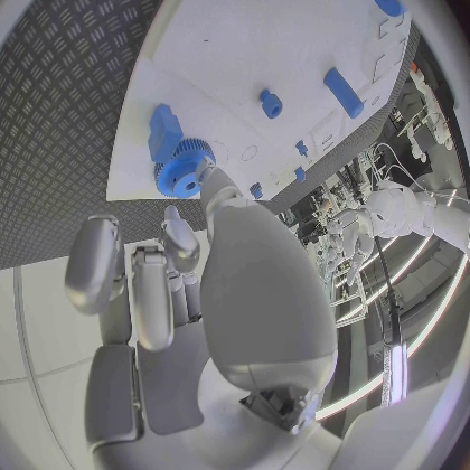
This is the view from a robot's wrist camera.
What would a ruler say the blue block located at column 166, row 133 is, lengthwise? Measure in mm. roughly 29 millimeters
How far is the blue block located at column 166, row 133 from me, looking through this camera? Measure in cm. roughly 7.2 centimeters
